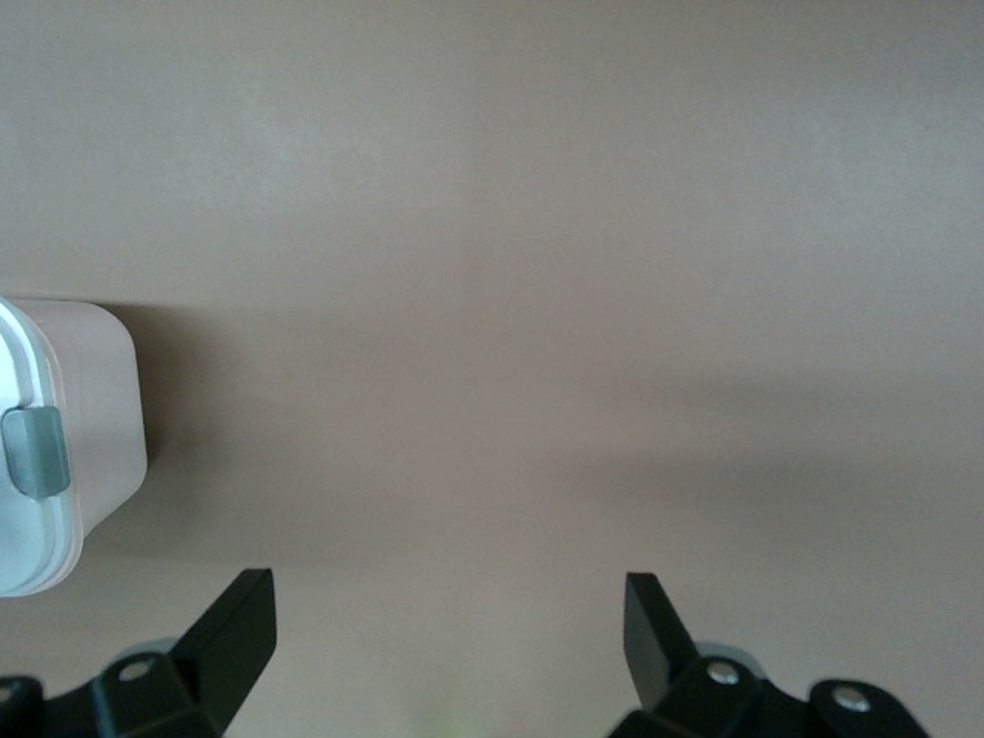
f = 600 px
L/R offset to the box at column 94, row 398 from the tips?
31.0 cm left

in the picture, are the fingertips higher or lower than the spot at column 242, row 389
lower

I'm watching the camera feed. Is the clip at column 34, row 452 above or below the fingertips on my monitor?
above

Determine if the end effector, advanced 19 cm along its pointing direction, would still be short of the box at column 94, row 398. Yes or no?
yes

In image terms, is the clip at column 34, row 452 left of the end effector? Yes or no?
yes

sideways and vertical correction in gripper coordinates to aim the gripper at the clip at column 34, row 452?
31.0 cm left; 2.6 cm down

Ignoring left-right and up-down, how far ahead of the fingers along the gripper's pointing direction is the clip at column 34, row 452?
25.0 cm

